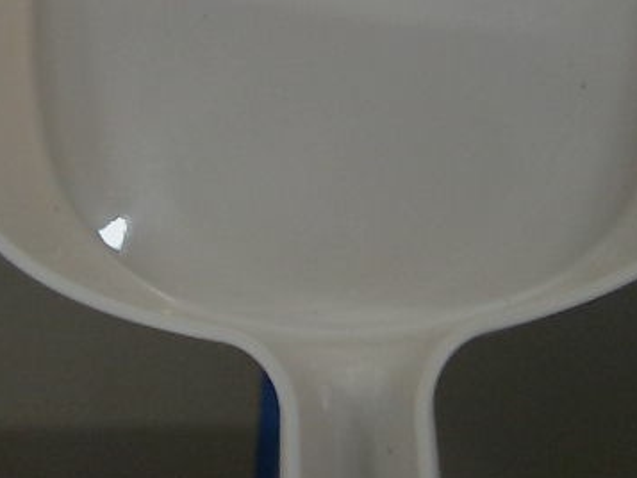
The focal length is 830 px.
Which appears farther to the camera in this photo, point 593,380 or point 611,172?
point 593,380

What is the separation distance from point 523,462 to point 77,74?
261mm

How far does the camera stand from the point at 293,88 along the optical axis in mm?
237

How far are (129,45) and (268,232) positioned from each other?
73mm

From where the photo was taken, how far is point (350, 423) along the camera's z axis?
16.7 centimetres

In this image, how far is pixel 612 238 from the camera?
0.215 m

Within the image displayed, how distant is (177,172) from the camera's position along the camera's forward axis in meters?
0.232

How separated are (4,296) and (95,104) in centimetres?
17.1

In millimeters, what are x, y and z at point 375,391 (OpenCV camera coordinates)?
(11, 30, 169)

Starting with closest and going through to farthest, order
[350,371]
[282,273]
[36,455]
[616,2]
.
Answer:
1. [350,371]
2. [282,273]
3. [616,2]
4. [36,455]

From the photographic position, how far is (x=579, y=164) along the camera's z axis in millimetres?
226

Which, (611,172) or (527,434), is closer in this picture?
(611,172)

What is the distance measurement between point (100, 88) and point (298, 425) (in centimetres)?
12.5

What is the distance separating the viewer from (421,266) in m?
0.216

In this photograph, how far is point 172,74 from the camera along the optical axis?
0.788 feet

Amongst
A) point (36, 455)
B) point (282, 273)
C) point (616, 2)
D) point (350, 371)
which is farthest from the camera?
point (36, 455)

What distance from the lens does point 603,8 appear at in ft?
0.785

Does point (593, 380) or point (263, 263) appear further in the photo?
point (593, 380)

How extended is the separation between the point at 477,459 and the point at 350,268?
0.651ft

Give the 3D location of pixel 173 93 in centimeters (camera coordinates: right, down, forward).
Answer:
(-4.2, -4.2, 23.9)

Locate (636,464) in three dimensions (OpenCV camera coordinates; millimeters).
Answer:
(141, 100, 380)

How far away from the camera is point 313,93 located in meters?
0.236

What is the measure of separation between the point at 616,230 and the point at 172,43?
0.135 m
